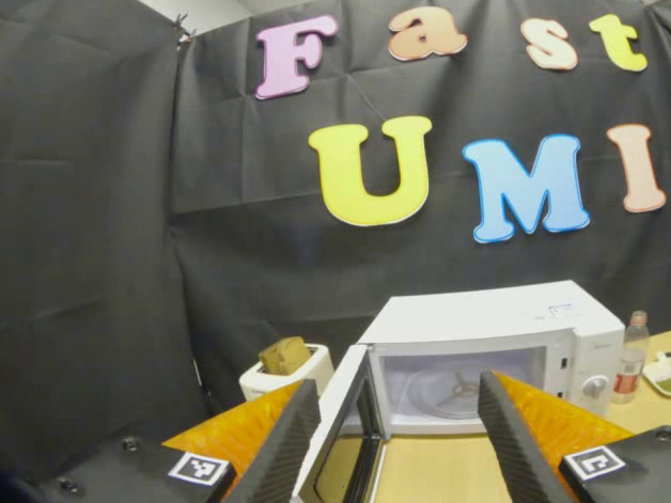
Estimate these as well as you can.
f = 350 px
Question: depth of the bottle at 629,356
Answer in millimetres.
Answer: 437 millimetres

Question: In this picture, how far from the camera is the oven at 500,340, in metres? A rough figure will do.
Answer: 0.46 metres

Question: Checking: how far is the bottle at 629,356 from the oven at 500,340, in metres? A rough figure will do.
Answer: 0.31 metres

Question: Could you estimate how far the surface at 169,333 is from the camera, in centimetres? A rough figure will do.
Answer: 94 centimetres

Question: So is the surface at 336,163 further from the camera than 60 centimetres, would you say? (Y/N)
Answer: Y

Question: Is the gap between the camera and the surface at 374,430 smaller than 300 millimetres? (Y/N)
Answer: N

